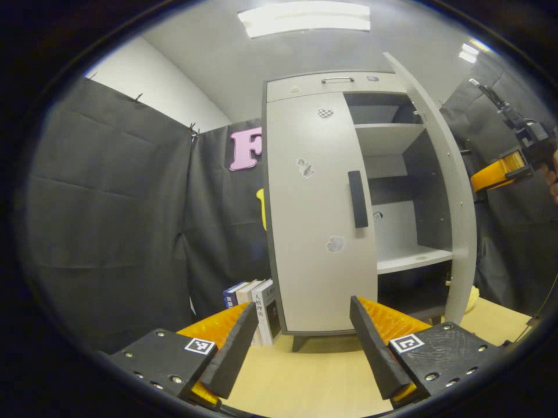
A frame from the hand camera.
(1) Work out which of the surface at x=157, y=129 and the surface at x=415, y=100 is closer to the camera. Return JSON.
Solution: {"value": "surface at x=415, y=100"}
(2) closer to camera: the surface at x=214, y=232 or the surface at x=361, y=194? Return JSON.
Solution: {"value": "surface at x=361, y=194"}
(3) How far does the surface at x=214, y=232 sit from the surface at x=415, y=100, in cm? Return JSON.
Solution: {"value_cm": 121.5}
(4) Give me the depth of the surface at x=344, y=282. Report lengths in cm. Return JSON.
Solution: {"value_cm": 41.0}
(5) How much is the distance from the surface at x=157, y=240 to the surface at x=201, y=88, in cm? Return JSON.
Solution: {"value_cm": 228.4}
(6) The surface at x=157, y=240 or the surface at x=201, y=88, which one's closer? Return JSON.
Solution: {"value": "surface at x=157, y=240"}
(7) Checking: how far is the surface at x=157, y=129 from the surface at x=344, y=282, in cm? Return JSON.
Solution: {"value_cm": 136.3}
